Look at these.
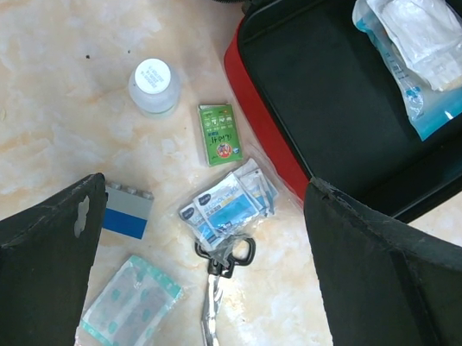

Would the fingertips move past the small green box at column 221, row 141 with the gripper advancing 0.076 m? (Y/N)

N

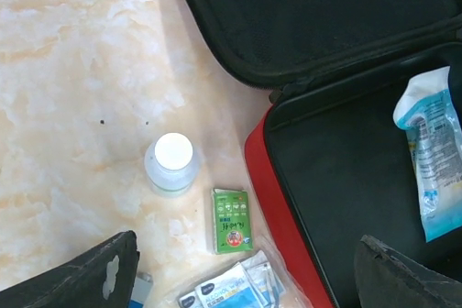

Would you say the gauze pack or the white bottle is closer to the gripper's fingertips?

The white bottle

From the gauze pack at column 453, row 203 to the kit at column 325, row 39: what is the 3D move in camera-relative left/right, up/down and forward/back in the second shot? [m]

0.156 m left, 0.148 m up and 0.079 m back

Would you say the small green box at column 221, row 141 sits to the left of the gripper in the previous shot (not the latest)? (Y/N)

N

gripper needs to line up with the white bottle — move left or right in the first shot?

Left

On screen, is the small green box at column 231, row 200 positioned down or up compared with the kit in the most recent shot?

Down

